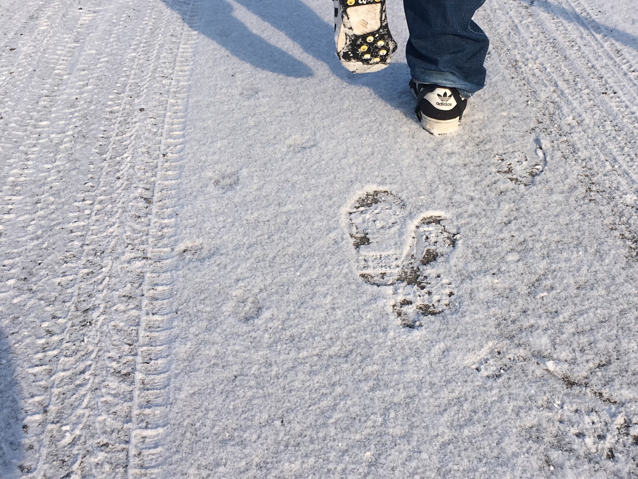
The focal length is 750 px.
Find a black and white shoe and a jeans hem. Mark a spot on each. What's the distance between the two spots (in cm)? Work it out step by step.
Black and white shoe: pixel (362, 12), depth: about 152.8 cm
Jeans hem: pixel (445, 81), depth: about 177.6 cm
Difference in the image plane: about 21.7 cm
Depth difference = 177.6 - 152.8 = 24.8 cm
Straight-line distance = sqrt(difference in the image plane^2 + depth difference^2) = sqrt(21.7^2 + 24.8^2) = 33.0 cm
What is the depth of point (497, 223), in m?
1.60
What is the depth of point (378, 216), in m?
1.62
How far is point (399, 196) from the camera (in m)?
1.67
